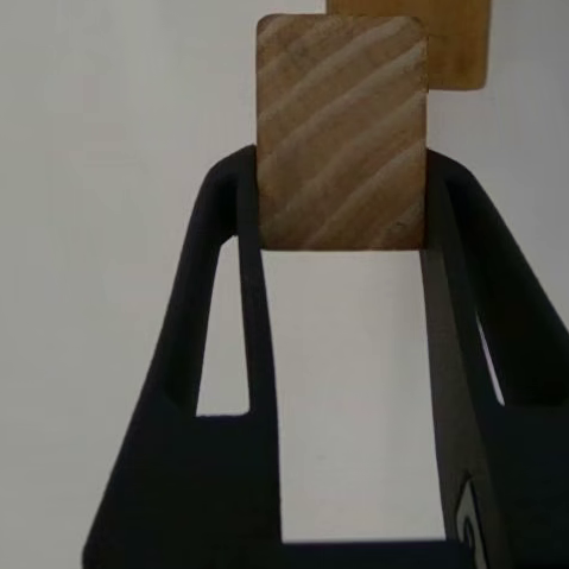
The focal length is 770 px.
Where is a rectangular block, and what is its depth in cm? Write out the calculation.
Location: (337, 62)
Edges: (342, 16), (342, 250)
Size in the image = 250 - 16 = 234 px
Real size ≈ 3.4 cm
Distance from the camera = focal length × real size / size in the image = 770 × 3.4 / 234 = 11.2 cm
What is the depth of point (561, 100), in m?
0.188
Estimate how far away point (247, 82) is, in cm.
21.0
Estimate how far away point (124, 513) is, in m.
0.069
